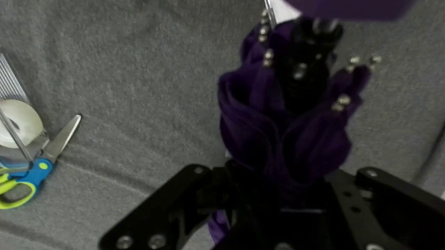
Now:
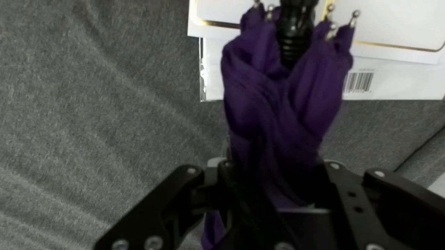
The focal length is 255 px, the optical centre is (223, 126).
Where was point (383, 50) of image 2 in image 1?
out of view
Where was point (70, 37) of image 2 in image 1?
[161, 28]
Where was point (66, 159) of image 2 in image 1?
[183, 130]
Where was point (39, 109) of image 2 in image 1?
[155, 96]
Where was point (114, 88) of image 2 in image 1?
[203, 57]
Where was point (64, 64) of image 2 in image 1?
[163, 52]
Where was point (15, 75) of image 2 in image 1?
[132, 75]
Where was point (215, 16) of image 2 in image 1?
out of view
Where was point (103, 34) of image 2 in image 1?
[184, 16]
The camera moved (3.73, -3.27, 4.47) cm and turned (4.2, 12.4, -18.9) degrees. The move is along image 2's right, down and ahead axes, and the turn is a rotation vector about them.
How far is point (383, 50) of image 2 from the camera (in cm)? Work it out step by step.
Match in image 1: out of view, so can't triangulate
Depth ≈ 21.2 cm
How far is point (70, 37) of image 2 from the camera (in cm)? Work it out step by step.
Match in image 1: (161, 28)
Lens distortion: small
Without the rotation = (161, 28) rotated by (-4.2, -12.4, 18.9) degrees = (137, 19)
Parallax in x = 137 - 70 = 67 px
Pixels from centre = 137 - 223 = -86 px
Depth = (focal length · move right - pixels from centre · move ahead) / parallax = (255 · 3.73 - (-86) · 4.47) / 67 = (951.15 - (-384.42)) / 67 = 1335.57 / 67 = 19.9 cm
